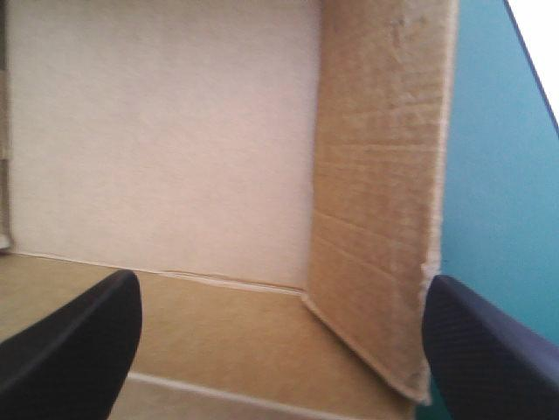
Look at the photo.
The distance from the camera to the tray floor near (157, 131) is 0.280 meters.
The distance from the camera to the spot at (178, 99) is 0.275 meters.
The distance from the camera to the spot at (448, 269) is 0.242 meters.
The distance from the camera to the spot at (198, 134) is 0.274 meters.
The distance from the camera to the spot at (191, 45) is 0.270 meters.
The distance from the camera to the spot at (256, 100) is 0.264 meters.
